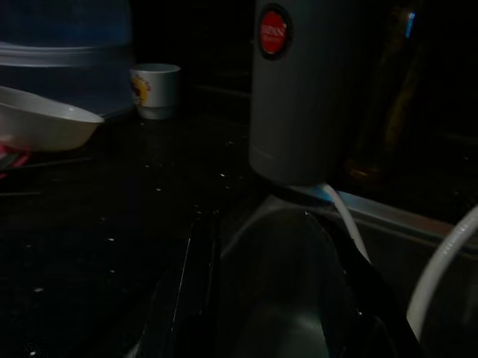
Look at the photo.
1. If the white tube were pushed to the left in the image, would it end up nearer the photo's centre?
Yes.
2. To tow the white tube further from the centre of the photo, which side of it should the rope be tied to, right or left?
Right.
